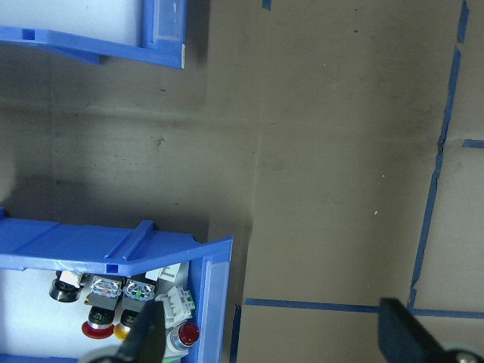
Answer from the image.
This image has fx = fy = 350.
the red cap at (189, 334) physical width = 23 mm
